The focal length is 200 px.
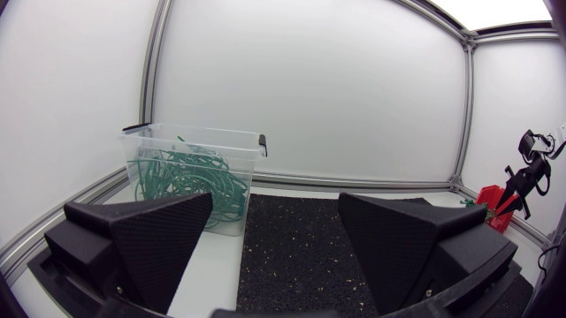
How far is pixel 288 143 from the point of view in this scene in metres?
0.638

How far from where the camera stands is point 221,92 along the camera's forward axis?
23.41 inches

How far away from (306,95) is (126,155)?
1.696 feet

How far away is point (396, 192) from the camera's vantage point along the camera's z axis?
645 mm

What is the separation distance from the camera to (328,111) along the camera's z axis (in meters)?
0.625

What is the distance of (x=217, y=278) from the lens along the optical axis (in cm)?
23.3

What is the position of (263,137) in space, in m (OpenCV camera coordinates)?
(-0.023, -0.013, 0.398)

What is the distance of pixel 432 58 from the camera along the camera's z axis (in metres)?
0.599

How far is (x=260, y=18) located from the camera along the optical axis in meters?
0.552

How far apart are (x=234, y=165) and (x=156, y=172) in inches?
5.84

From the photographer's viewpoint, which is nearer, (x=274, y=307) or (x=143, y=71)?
(x=274, y=307)

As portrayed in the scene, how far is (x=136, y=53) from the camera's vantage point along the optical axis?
1.476 ft

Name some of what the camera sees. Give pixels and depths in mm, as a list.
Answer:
- bin (190, 132): 456 mm

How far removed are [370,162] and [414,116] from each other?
0.268 meters

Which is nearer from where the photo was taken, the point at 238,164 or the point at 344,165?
the point at 238,164

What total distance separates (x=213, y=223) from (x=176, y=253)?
0.959 ft

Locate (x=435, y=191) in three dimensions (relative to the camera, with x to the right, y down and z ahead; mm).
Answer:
(719, 211, 667)

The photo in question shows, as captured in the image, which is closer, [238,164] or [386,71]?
[238,164]
